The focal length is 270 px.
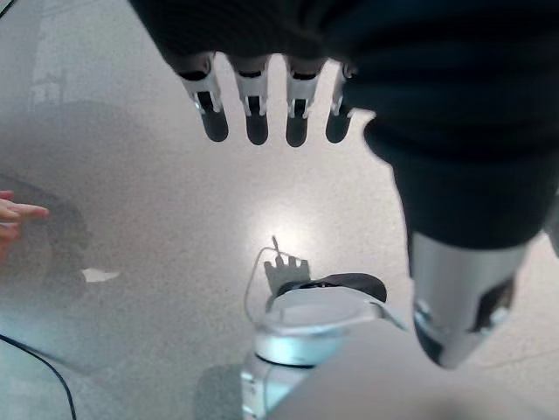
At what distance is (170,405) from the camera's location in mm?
446

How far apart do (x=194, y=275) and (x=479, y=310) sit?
0.477 metres

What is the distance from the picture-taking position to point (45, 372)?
1.514 ft

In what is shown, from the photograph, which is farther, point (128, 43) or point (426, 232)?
point (128, 43)

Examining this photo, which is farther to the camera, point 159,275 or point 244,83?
point 159,275

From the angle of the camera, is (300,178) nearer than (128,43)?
Yes

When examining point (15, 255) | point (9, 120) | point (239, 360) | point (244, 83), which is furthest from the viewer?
point (9, 120)

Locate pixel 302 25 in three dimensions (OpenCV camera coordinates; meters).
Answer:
(0.004, -0.048, 0.065)

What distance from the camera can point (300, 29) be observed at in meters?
0.066

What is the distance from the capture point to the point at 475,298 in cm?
8.2

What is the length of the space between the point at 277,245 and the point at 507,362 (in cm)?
46.2

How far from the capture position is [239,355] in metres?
0.461

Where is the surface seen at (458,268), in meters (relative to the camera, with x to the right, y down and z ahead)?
(0.050, 0.012, 0.078)

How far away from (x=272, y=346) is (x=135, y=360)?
343mm

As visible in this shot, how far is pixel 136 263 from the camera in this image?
0.506 metres

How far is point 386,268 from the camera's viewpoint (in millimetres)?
501

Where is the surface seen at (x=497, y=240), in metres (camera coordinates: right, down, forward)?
(0.054, 0.004, 0.070)

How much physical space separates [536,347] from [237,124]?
28.19 inches

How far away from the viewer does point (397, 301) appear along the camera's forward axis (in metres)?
0.486

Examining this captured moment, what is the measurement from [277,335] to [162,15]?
0.241 meters

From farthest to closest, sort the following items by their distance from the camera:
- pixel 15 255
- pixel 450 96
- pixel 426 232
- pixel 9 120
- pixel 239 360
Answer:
pixel 9 120 → pixel 15 255 → pixel 239 360 → pixel 426 232 → pixel 450 96

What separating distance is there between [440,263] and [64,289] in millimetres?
621

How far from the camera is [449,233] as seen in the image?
0.073 metres
